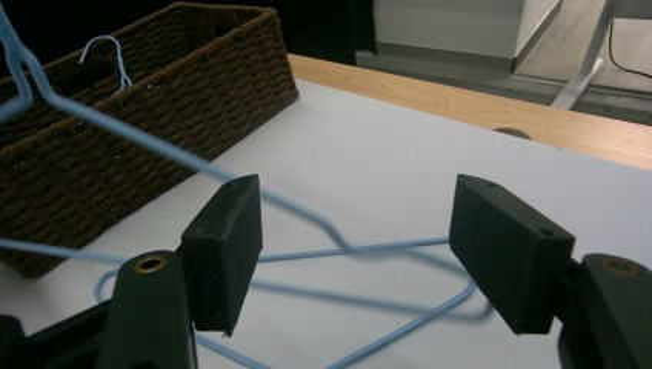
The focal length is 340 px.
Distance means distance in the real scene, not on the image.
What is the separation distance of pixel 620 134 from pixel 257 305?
40.3cm

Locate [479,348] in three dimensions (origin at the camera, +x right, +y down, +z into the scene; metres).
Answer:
(0.100, 0.107, 0.215)

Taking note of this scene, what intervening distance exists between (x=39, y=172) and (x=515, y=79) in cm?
173.3

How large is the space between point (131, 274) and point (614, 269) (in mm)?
92

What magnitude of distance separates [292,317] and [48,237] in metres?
0.257

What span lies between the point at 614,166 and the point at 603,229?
78 millimetres

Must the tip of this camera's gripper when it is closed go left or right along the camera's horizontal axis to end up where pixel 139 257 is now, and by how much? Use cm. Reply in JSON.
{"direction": "left", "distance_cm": 4.7}

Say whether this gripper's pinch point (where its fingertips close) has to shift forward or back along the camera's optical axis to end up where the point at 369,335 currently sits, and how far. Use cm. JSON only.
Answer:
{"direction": "forward", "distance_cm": 12.1}

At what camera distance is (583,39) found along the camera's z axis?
1.633 metres

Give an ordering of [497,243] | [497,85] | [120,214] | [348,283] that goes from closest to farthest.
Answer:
1. [497,243]
2. [348,283]
3. [120,214]
4. [497,85]

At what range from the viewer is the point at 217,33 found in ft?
1.742

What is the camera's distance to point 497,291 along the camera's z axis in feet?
0.267

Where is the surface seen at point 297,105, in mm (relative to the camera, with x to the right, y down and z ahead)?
(-39, -111, 470)

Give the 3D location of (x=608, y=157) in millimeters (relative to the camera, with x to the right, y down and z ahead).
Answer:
(283, -26, 332)

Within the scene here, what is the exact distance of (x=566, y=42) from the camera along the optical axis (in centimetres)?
164.6

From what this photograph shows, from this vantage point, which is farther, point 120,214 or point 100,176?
point 120,214

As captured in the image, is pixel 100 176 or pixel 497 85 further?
pixel 497 85

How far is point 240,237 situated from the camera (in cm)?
7.8

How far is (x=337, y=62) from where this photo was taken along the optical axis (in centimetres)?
142.5

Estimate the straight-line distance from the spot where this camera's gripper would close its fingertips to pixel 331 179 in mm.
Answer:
242

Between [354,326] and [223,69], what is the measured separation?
0.306m

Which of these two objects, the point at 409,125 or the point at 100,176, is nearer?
the point at 100,176

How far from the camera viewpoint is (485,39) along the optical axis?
5.045 feet

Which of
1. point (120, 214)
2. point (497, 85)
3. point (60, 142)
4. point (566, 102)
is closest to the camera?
point (60, 142)

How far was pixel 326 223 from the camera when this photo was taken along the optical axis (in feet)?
1.025

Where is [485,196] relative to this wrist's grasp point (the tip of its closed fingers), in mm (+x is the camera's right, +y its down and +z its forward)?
(33, -3, -25)

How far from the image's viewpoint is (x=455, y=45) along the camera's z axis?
1.634m
